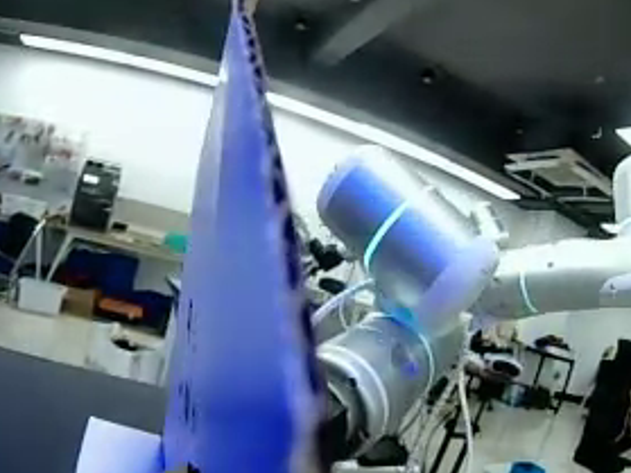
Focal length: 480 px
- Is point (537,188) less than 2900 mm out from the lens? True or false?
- false
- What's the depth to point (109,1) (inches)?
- 164.1 in
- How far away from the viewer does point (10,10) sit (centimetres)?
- 380.9 cm
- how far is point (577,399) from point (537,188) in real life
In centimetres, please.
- 293.7 cm
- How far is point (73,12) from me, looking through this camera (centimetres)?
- 405.5 cm
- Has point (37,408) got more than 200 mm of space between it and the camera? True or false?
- true
